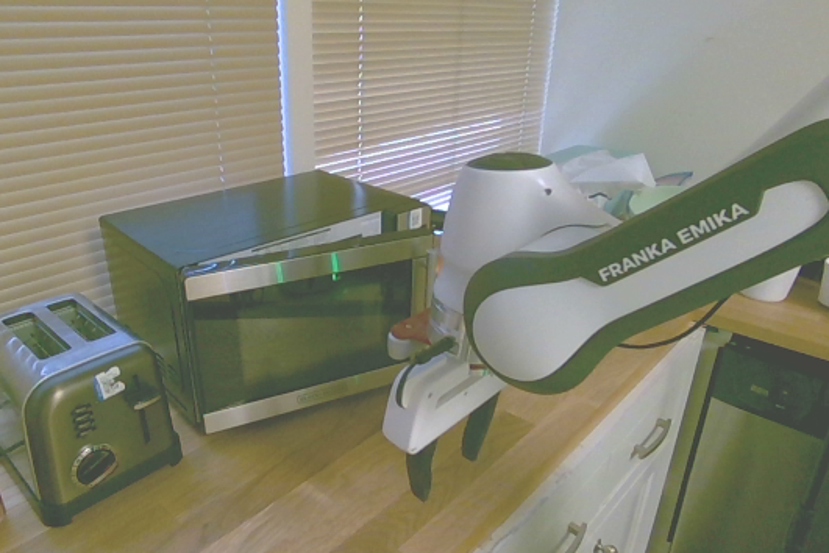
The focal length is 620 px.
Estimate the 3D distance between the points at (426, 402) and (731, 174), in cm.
28.9
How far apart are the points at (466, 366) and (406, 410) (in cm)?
6.9
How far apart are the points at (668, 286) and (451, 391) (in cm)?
24.6
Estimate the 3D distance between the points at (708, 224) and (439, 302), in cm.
24.9
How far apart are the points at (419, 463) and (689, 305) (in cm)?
32.4
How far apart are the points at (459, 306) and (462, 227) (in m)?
0.070
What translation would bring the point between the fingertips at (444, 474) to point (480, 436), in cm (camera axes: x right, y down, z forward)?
3.9, -3.9, 0.3
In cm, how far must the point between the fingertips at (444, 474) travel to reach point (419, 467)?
7.1
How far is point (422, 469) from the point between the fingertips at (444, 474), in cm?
7.2
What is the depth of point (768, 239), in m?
0.318
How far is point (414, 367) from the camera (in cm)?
52.5
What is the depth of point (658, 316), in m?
0.356
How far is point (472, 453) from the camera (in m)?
0.680
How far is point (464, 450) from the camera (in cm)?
68.7
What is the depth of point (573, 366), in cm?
38.9
